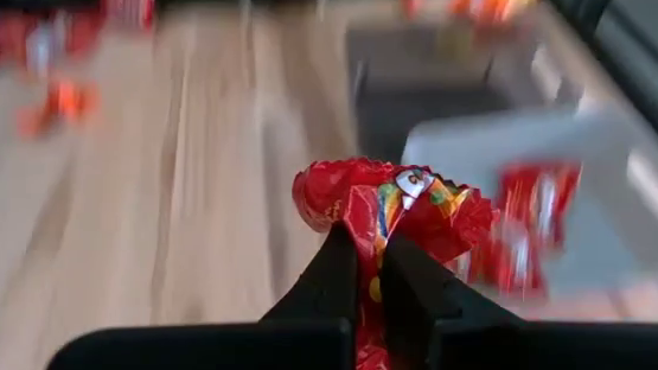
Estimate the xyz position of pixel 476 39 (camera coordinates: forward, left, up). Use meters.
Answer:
(0.470, -0.182, 0.180)

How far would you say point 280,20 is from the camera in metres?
0.531

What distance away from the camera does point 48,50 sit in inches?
18.85

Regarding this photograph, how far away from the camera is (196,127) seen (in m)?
0.423

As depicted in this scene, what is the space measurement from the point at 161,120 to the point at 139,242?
149 mm

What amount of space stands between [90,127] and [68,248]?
0.148 m

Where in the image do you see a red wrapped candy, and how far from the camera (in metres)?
[391,208], 0.102 metres

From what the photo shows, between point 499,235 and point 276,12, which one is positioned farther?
point 276,12

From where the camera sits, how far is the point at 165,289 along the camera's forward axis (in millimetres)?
322

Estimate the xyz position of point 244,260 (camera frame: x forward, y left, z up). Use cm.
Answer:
(33.5, 7.2, -6.5)

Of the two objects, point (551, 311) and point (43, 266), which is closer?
point (551, 311)

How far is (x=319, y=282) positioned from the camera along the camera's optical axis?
7.3 centimetres

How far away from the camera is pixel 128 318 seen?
1.015ft

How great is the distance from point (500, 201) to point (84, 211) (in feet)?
1.256

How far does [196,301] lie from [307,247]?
10.1cm

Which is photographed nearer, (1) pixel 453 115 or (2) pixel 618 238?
(2) pixel 618 238

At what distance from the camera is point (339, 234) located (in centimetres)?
10.1

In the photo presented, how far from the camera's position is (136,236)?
0.350 metres
